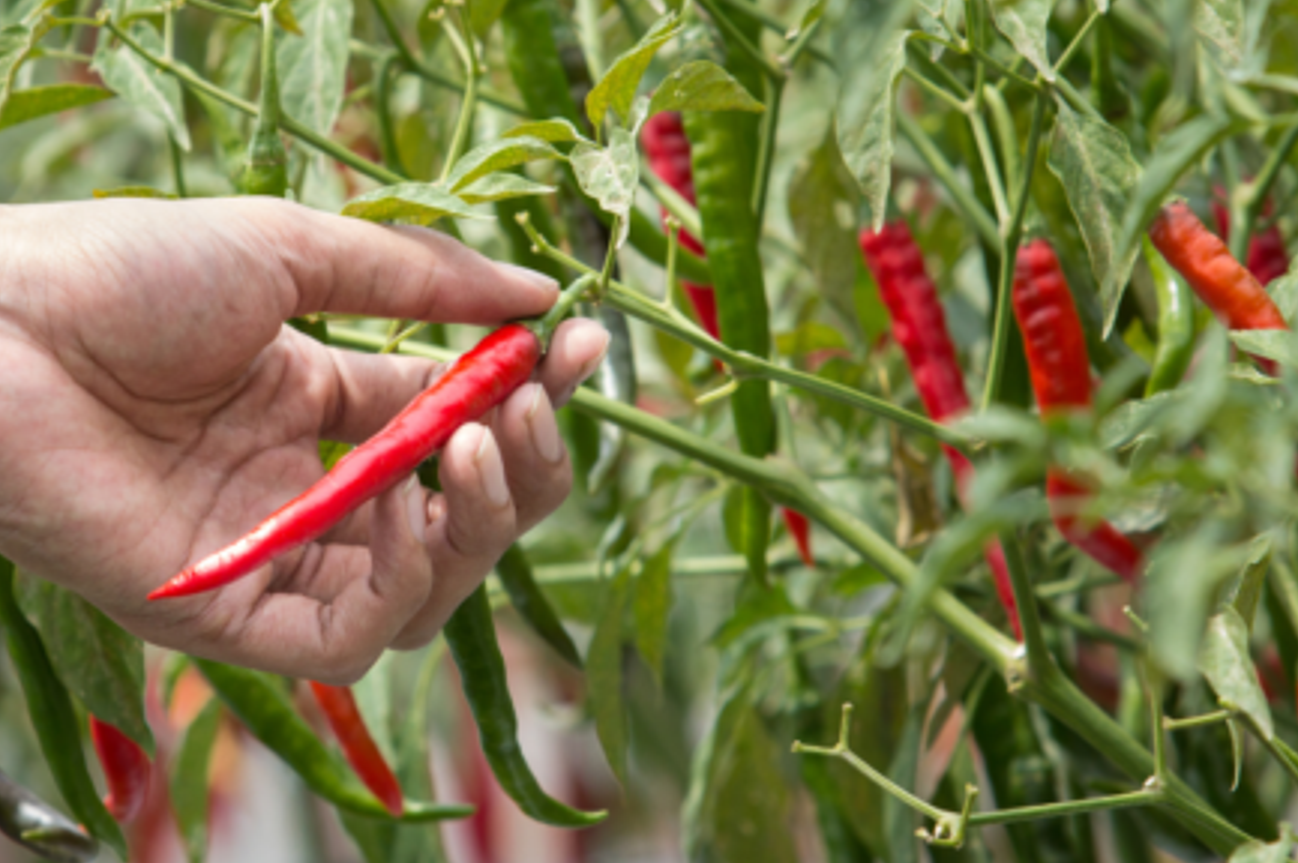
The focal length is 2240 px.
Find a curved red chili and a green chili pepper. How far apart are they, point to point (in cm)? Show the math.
Curved red chili: pixel (930, 358), depth ≈ 51.0 cm
Green chili pepper: pixel (46, 699), depth ≈ 51.6 cm
Gap in the image plane ≈ 21.7 cm
Depth gap = 51.6 − 51.0 = 0.6 cm
Total distance = √(gap in the image plane² + depth gap²) = √(21.7² + 0.6²) = 21.7 cm
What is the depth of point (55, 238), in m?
0.45
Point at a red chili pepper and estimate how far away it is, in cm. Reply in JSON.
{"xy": [699, 298], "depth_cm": 54.8}
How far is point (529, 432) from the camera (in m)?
0.45
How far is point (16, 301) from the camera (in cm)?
45.6
